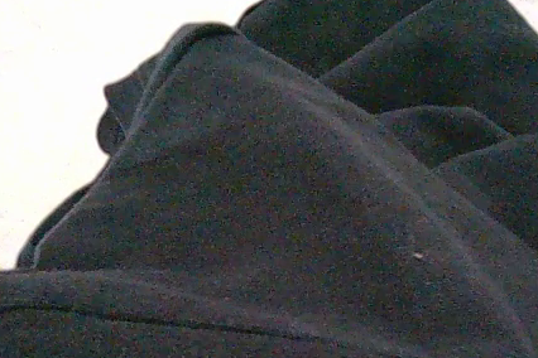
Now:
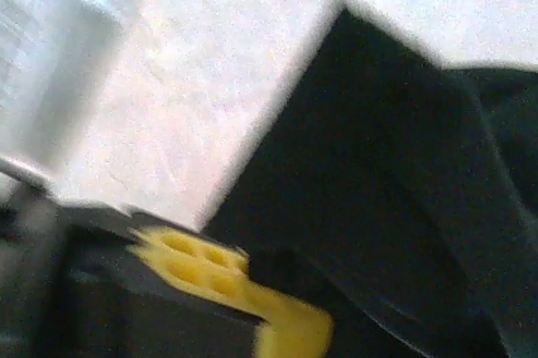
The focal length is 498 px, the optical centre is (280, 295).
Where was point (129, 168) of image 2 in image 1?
[9, 124]
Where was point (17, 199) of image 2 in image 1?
out of view
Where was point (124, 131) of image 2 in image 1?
[1, 85]
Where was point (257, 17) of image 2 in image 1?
out of view
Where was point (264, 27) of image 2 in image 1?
out of view
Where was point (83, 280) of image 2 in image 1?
out of view
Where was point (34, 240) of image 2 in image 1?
out of view
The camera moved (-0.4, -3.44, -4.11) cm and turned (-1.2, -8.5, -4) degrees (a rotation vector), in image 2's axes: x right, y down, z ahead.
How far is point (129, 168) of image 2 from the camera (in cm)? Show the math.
Match in image 1: (9, 124)
Lens distortion: small
Corrected for the turn = (9, 124) rotated by (1.2, 8.5, 4) degrees = (108, 109)
Shift in y = 109 - 168 = -59 px
Pixels from centre = 109 - 295 = -186 px
Depth = (focal length * move down - pixels from centre * move ahead) / shift = (498 * (-3.44) - (-186) * (-4.11)) / (-59) = (-1713.12 - 764.46) / (-59) = -2477.58 / (-59) = 42.0 cm
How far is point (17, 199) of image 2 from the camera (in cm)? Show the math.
Match in image 1: out of view, so can't triangulate
Depth: about 14.1 cm
